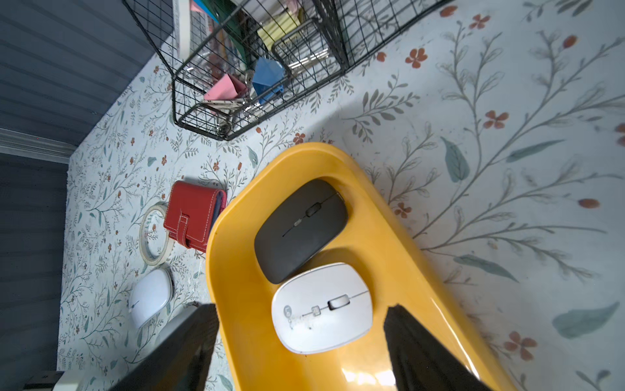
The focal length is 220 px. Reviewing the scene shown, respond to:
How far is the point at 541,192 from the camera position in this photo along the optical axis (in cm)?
14.2

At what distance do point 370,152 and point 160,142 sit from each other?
1.230 ft

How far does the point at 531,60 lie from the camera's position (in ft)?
0.497

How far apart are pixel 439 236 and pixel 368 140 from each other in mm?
96

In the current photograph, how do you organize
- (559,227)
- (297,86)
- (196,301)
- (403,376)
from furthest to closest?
(196,301), (297,86), (559,227), (403,376)

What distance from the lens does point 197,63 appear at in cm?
24.4

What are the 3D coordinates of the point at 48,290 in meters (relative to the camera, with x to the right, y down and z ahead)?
(-0.655, 0.240, 0.563)

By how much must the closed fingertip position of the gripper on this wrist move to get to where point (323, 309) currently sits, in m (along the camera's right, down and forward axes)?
(0.016, 0.037, 0.080)

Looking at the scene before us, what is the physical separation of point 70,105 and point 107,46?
0.227 metres

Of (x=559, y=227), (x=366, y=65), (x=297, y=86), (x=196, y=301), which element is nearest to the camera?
(x=559, y=227)

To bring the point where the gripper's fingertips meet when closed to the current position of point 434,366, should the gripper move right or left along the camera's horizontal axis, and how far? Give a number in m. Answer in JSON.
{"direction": "right", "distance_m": 0.038}

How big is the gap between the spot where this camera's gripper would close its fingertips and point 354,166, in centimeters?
8.5

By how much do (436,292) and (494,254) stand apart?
0.251 feet

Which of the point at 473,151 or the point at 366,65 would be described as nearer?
the point at 473,151

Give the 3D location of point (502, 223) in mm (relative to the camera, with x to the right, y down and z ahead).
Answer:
(137, 21, 149)

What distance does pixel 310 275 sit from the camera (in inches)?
7.35

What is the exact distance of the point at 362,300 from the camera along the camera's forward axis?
6.71 inches

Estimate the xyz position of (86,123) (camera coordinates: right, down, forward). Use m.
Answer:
(-0.612, -0.179, 0.619)

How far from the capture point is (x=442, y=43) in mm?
181

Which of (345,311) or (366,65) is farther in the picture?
(366,65)

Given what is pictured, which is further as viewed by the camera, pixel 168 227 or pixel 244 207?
pixel 168 227

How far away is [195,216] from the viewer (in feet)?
0.944

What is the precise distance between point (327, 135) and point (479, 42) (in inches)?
5.33

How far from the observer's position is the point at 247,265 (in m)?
0.226

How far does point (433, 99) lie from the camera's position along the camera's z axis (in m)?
0.180

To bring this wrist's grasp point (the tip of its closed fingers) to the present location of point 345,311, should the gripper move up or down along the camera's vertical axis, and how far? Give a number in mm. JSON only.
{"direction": "down", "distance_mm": 37}

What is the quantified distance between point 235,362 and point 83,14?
58.7 centimetres
